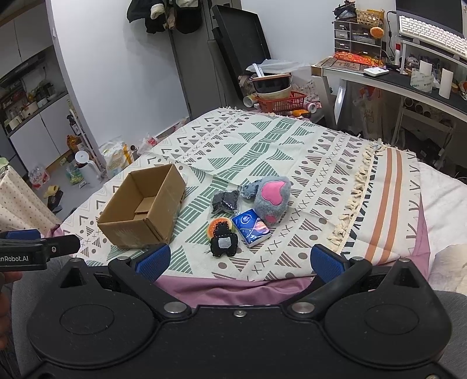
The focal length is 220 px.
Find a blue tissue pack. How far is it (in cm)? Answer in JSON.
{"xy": [250, 227], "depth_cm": 43.3}
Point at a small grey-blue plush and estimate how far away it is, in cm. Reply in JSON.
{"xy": [249, 189], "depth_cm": 49.9}
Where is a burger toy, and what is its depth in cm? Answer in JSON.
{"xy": [214, 227], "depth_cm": 43.5}
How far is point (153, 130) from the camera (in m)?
1.715
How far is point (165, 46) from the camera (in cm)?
145.6
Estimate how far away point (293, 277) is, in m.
0.365
